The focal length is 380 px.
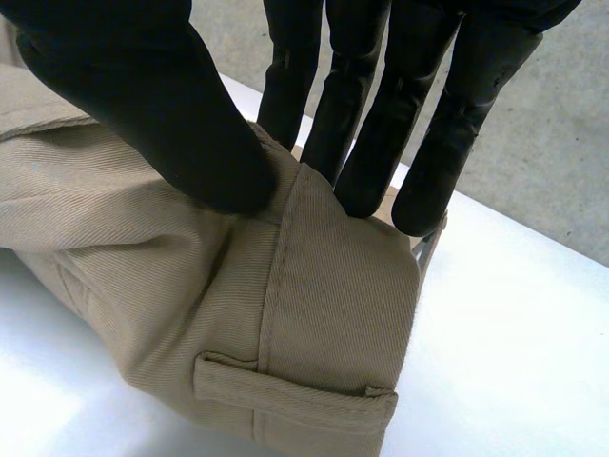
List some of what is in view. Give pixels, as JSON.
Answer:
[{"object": "waistband", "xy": [334, 286]}]

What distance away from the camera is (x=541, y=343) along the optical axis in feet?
0.893

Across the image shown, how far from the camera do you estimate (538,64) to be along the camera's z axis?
1.677 feet

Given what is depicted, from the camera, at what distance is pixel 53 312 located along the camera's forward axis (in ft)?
0.533

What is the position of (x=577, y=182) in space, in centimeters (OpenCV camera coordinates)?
(39.1, -6.1, 52.6)

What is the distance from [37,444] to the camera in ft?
0.398

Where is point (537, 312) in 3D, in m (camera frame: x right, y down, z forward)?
(0.200, 0.074, 0.315)

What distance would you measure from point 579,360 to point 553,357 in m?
0.028

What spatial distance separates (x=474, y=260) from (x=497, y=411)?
0.199m

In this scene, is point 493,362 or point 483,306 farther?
point 483,306

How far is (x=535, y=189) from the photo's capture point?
0.553 m

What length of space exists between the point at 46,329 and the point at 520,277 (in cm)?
39.3

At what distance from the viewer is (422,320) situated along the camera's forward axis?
0.251 m

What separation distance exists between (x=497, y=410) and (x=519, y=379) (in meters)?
0.040

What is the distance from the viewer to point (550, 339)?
282 mm

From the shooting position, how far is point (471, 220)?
1.616 ft

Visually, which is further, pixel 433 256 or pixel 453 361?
pixel 433 256

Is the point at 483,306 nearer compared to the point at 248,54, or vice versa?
the point at 483,306
